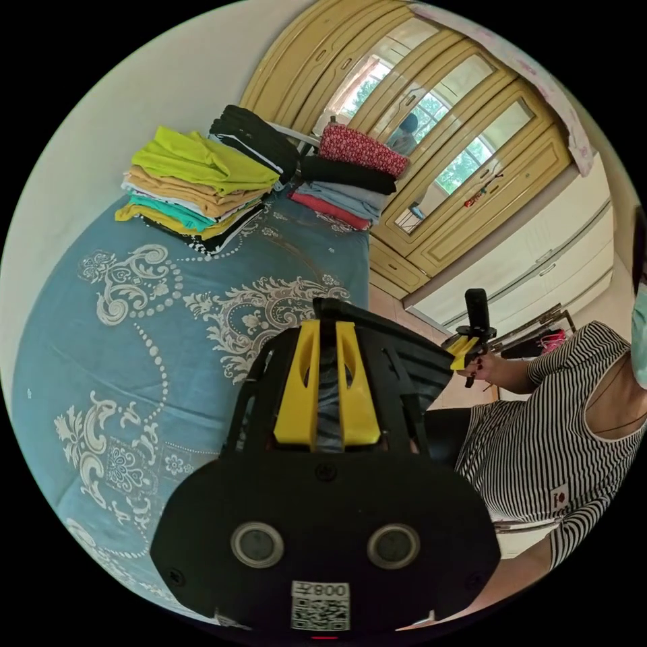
Compute the depth of the point at [445, 438] in camera coordinates. Answer in centimeters. 45.5 centimeters
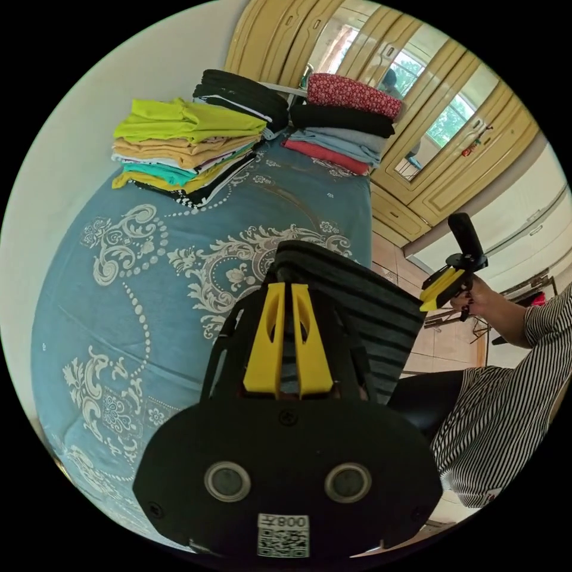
Compute the depth of the point at [316, 384] in camera coordinates. Answer in centimeters. 6.3 centimeters
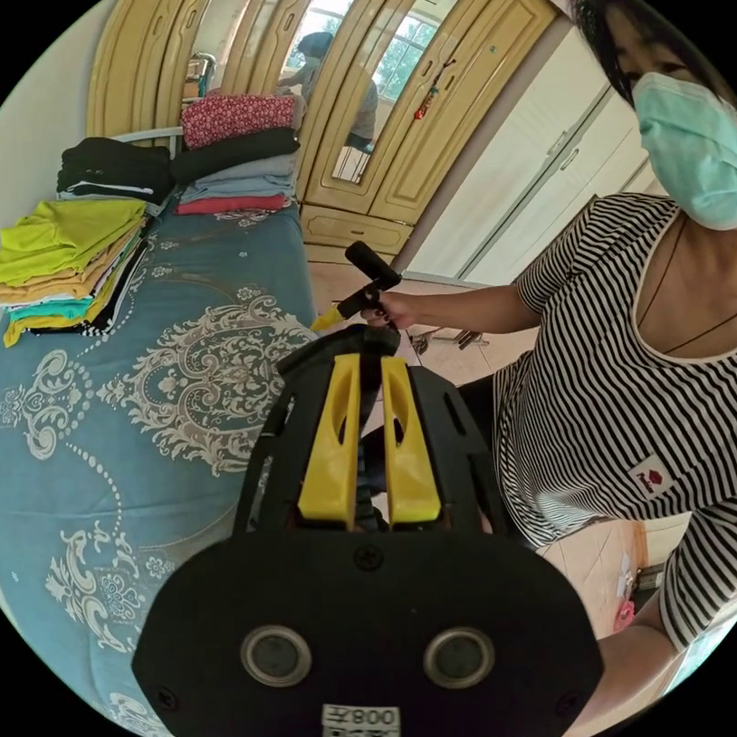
Compute the depth of the point at [504, 229] in camera coordinates. Answer in centimeters. 157.9 centimeters
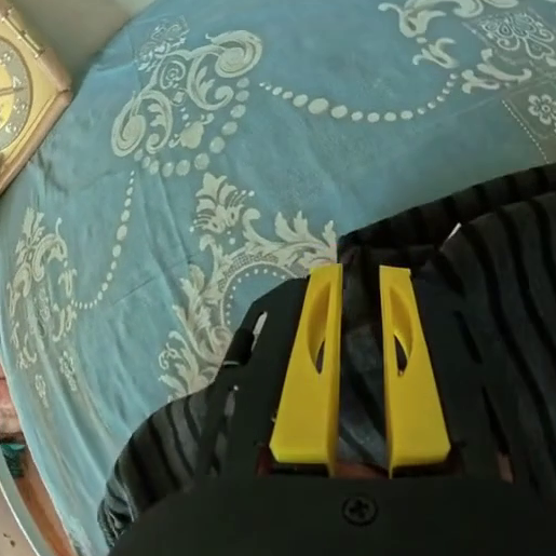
Compute the depth of the point at [136, 281] in camera coordinates. Answer in centimeters. 33.4 centimeters
